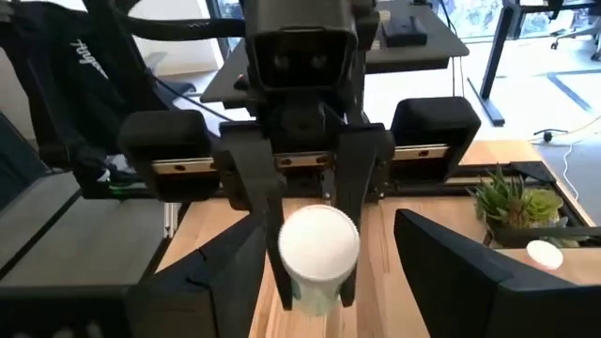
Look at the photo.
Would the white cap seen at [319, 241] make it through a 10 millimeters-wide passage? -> no
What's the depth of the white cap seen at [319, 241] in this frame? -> roughly 93 millimeters
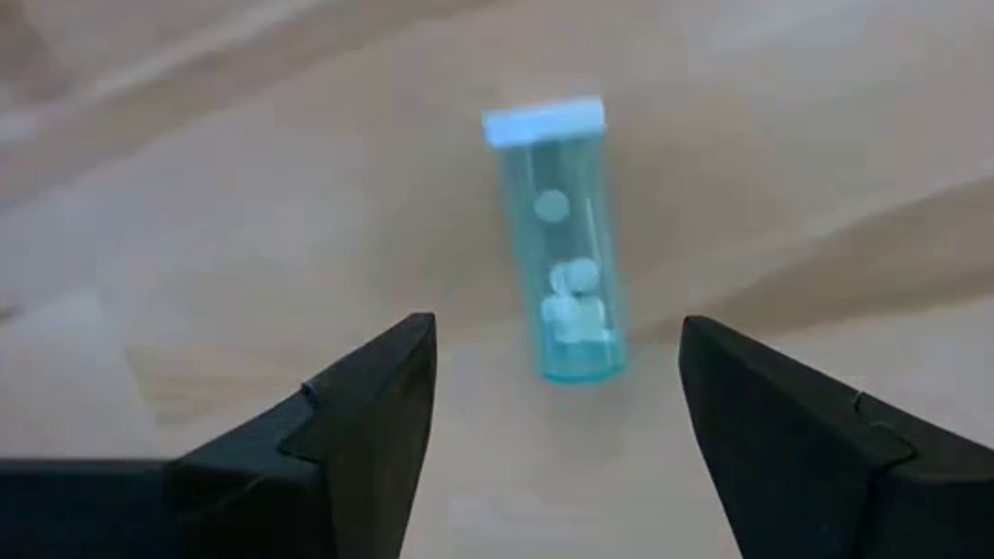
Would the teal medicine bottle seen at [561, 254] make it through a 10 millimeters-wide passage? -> no
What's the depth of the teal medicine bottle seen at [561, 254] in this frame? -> roughly 147 millimeters
